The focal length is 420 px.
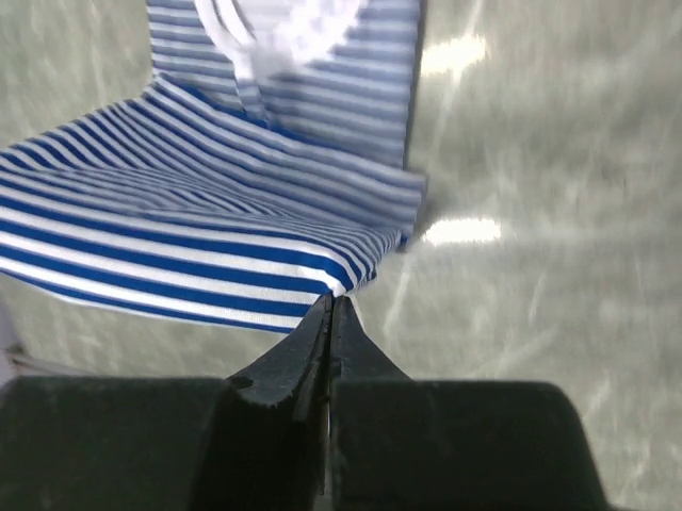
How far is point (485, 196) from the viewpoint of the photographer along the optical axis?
22.4 centimetres

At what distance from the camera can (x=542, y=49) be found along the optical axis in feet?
0.62

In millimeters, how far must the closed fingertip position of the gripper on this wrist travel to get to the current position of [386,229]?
98

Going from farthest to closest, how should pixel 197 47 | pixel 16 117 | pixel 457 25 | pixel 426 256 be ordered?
1. pixel 16 117
2. pixel 197 47
3. pixel 426 256
4. pixel 457 25

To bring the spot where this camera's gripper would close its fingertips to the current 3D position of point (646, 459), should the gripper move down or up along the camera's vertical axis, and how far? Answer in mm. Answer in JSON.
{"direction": "down", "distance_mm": 96}

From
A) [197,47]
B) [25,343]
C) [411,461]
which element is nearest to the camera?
[411,461]

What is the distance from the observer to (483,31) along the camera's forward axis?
199mm

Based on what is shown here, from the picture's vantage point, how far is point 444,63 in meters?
0.21

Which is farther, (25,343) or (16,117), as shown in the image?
(25,343)

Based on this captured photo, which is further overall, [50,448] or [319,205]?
[319,205]

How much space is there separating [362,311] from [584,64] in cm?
18.8

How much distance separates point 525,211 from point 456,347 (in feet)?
0.32

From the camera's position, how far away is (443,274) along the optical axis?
0.25 metres

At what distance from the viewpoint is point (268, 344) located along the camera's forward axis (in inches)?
13.63

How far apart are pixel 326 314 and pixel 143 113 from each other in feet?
0.75

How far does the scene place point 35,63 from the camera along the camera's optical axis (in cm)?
36.8

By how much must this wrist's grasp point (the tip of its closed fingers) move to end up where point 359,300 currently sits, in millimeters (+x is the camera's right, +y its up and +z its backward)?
(12, -14, -138)

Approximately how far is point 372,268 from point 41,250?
5.68 inches

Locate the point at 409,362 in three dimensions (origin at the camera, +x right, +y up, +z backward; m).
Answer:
(0.041, -0.074, -0.285)

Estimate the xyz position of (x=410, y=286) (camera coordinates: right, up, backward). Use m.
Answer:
(0.038, -0.021, -0.265)

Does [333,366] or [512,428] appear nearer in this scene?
[512,428]

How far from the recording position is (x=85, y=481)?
2.9cm

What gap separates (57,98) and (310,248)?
345 mm

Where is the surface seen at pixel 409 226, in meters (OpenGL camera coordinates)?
(0.035, 0.016, -0.243)

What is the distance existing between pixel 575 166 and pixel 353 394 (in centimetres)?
20.5

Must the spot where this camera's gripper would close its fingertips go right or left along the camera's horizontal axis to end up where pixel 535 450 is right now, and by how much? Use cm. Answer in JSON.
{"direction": "right", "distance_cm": 1.9}

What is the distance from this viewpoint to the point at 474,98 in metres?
0.21
